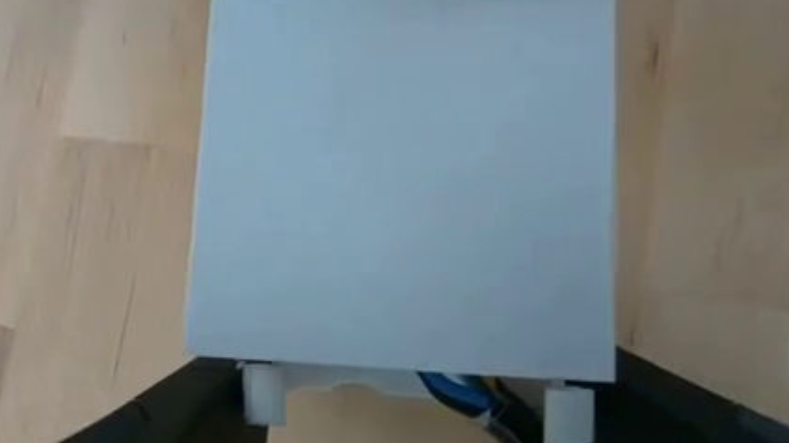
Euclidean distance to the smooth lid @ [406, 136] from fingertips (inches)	2
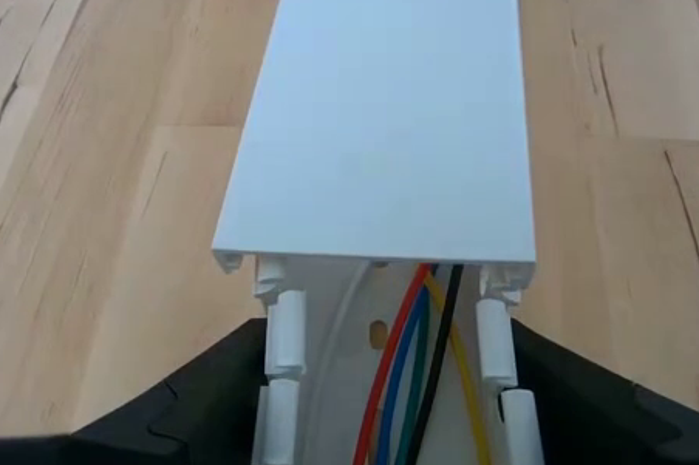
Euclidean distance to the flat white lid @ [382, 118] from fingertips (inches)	2
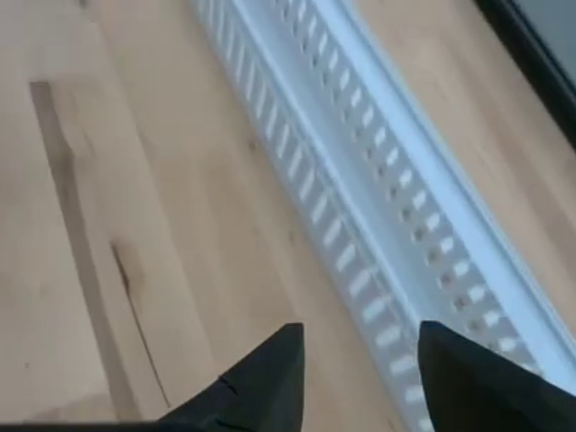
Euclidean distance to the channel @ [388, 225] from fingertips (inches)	6
